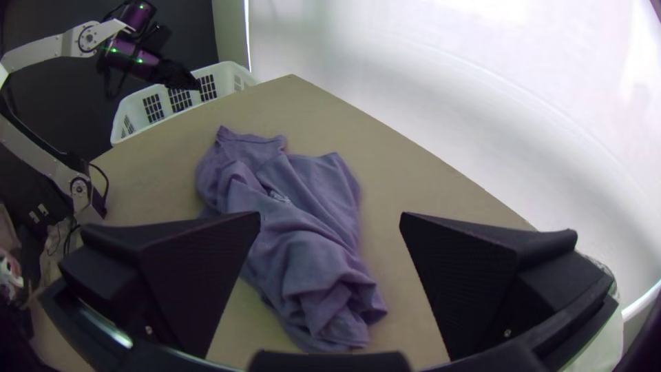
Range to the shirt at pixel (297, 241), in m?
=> Around 0.231 m
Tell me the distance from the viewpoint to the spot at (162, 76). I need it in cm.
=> Around 31.7 cm
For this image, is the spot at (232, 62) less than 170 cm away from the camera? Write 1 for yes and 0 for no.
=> 1
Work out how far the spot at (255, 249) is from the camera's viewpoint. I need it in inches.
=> Around 9.4 in
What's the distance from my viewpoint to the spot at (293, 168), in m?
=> Around 0.387 m
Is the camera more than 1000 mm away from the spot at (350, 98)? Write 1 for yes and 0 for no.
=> 0
